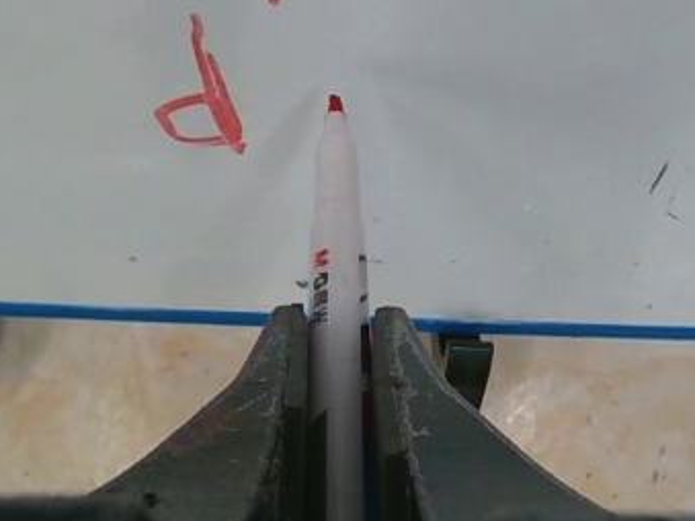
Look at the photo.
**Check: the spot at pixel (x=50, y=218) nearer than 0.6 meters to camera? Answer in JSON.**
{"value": true}

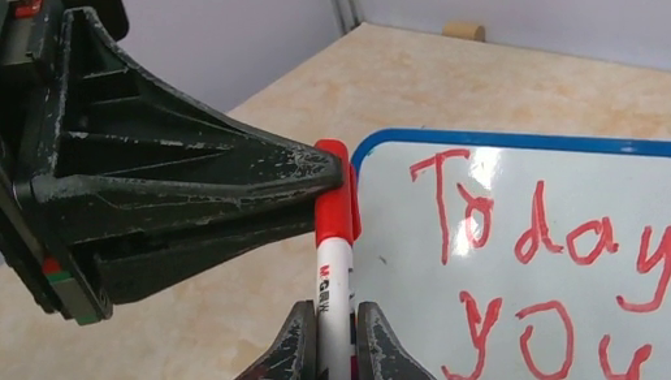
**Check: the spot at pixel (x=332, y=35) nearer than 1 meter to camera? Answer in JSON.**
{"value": true}

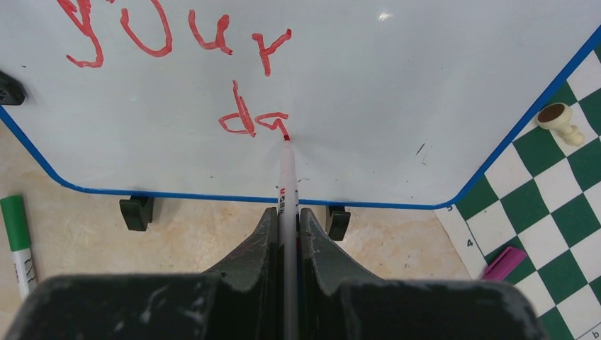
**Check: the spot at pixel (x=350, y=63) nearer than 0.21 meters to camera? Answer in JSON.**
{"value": true}

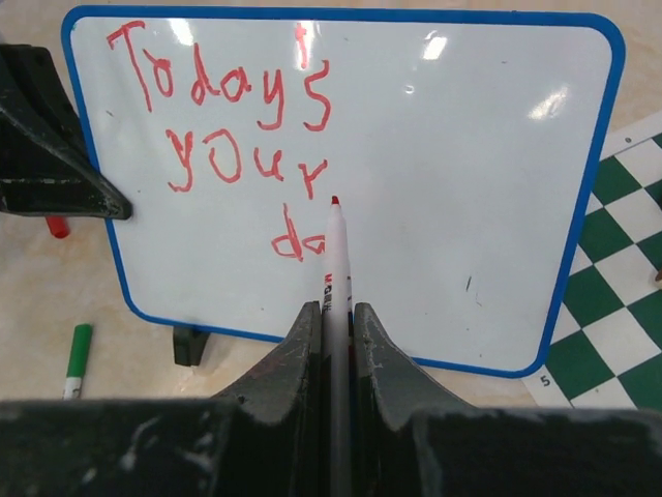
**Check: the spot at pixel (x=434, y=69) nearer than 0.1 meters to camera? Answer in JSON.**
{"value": false}

